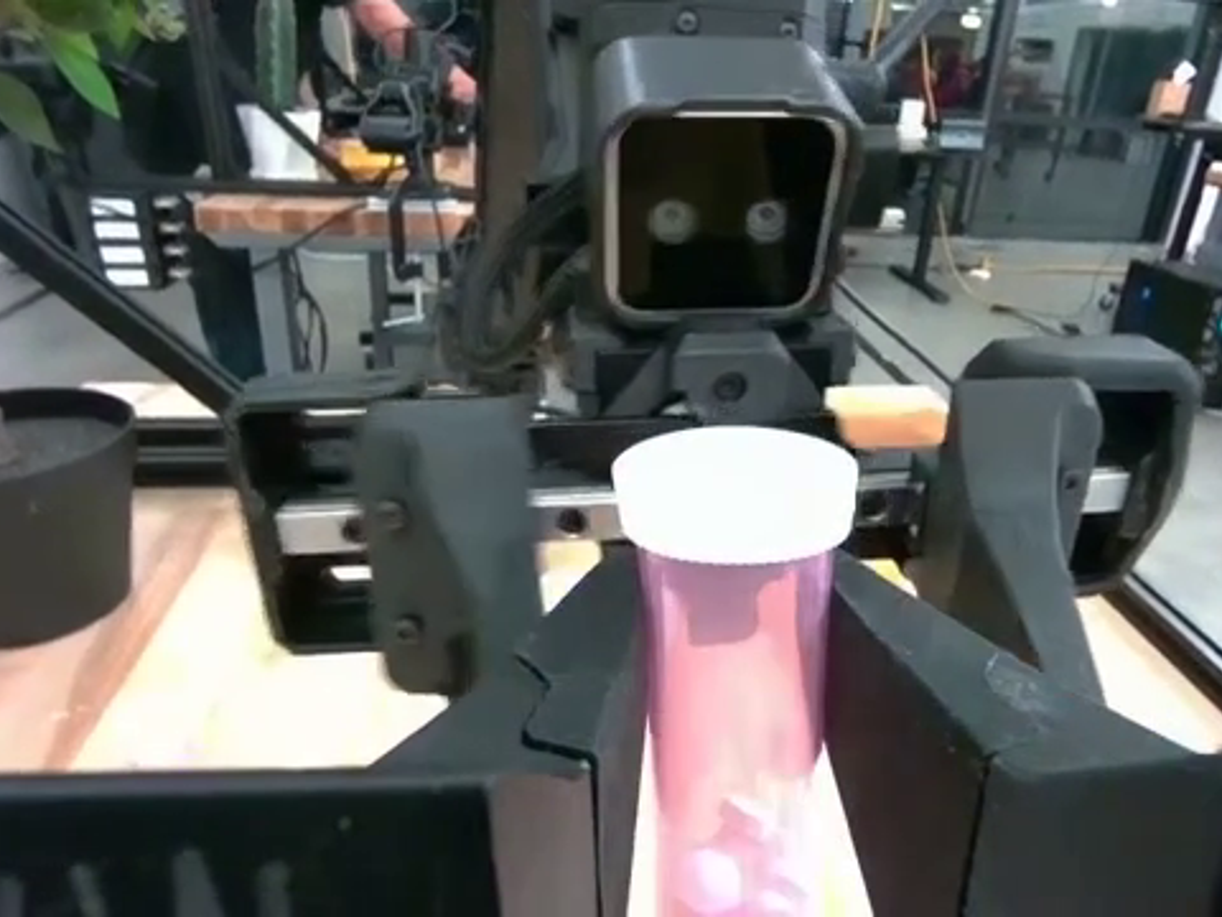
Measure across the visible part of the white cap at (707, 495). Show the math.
Physical size ≈ 2.4 cm
Edges: (617, 495), (854, 495)
Apparent size = 854 - 617 = 237 px
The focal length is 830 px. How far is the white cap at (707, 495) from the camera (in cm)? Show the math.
Distance = focal length · physical size / apparent size = 830 · 2.4 / 237 = 8.4 cm
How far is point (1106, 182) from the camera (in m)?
4.755
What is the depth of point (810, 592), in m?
0.085
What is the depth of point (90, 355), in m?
2.788
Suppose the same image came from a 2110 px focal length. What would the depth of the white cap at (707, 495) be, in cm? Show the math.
Distance = focal length · physical size / apparent size = 2110 · 2.4 / 237 = 21.4 cm
